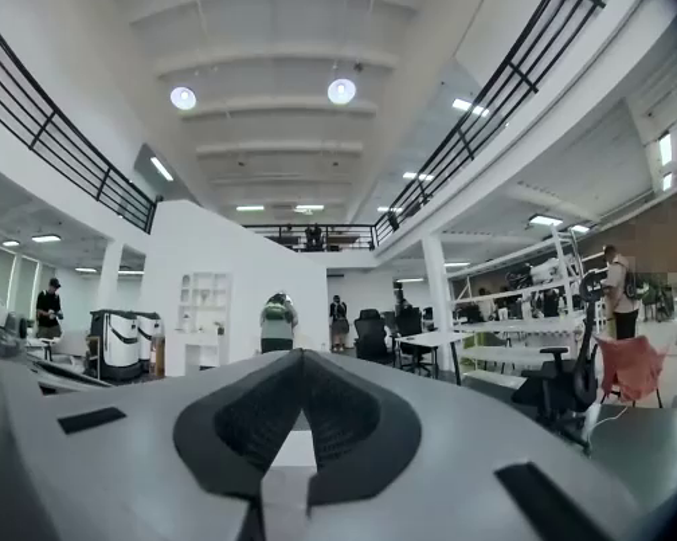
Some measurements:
How much distance separates the camera from pixel <343, 341>, in centimeters? No need to be exact. Don't use digits.
Five hundred thirty-two centimetres

From where the camera stands, is pixel <124, 247> or pixel <118, 285> closer?
Pixel <124, 247>

Camera distance of pixel <328, 189>, in centimeters? No need to be exact. Don't use digits.
Seven hundred thirty-seven centimetres

Compare the depth of pixel <117, 242> and pixel <254, 130>; which is closer to the camera?
Pixel <117, 242>

How far back from the lens is pixel <457, 101>, in centimeters? No need to be exact. Don't use digits.
Three hundred fifty centimetres

Pixel <343, 341> to pixel <328, 189>, how far, in centimeters? No need to be exact. Don't use digits.
Five hundred thirty-eight centimetres

